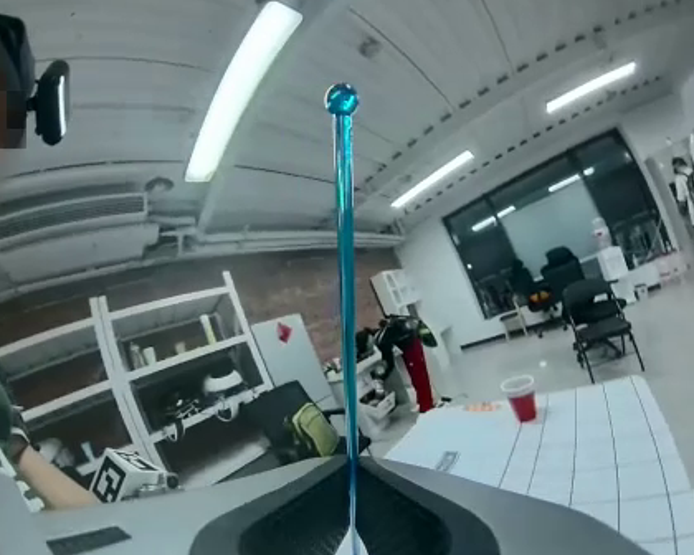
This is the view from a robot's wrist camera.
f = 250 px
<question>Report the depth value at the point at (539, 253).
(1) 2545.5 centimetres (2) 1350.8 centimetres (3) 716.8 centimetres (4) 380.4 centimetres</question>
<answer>4</answer>
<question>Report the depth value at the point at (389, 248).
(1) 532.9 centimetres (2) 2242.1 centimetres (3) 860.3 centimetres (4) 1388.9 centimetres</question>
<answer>1</answer>
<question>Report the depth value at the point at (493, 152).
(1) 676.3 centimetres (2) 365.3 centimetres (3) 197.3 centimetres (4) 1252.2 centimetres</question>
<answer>2</answer>
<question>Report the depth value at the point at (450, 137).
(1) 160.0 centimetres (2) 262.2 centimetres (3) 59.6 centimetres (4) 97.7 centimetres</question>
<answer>2</answer>
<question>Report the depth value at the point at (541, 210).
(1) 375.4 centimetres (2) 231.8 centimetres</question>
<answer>1</answer>
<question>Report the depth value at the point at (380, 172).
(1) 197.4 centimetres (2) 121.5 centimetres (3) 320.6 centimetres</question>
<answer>3</answer>
